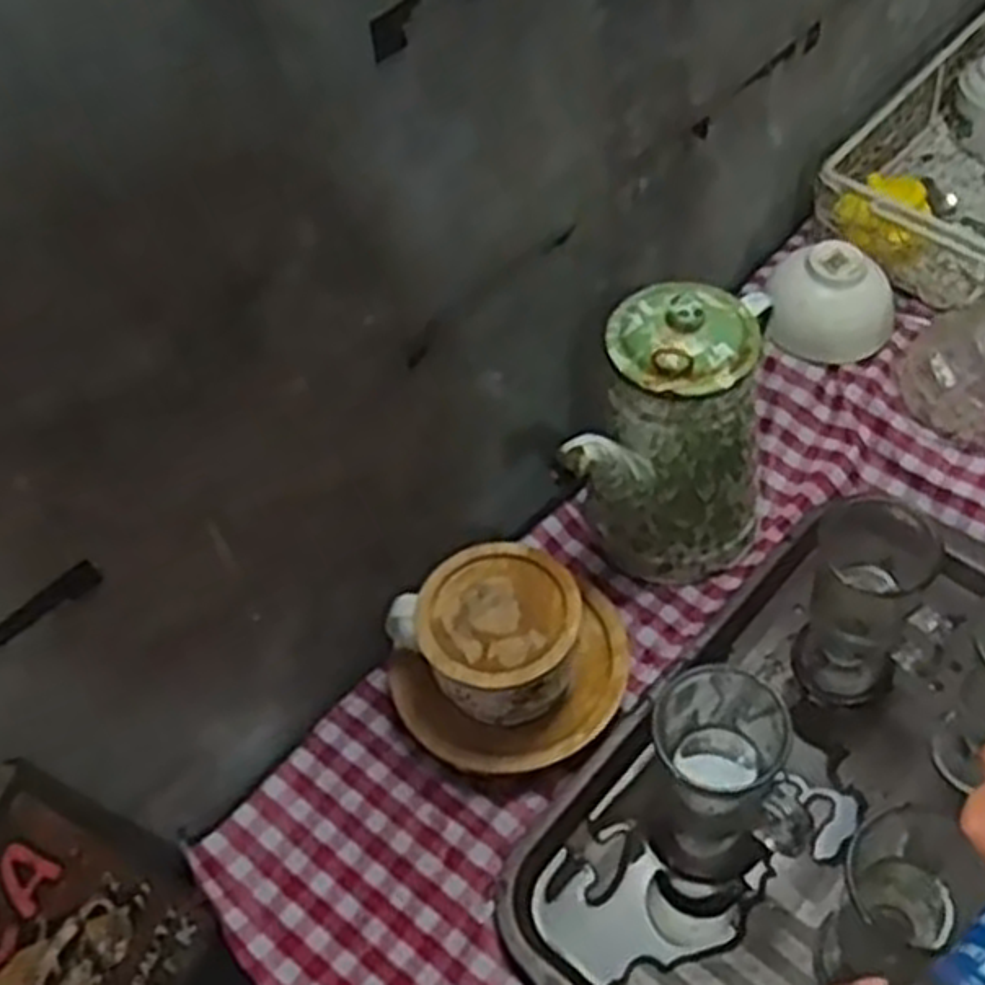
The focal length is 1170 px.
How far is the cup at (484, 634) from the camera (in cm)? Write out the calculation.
Edge pixels: (385, 622), (582, 622)
Physical size ≈ 12.6 cm
Size in the image = 582 − 385 = 197 px
Depth = focal length × physical size / size in the image = 1170 × 12.6 / 197 = 74.8 cm
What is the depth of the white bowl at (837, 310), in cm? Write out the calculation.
Edge pixels: (765, 291), (892, 291)
Physical size ≈ 10.2 cm
Size in the image = 892 − 765 = 127 px
Depth = focal length × physical size / size in the image = 1170 × 10.2 / 127 = 94.0 cm
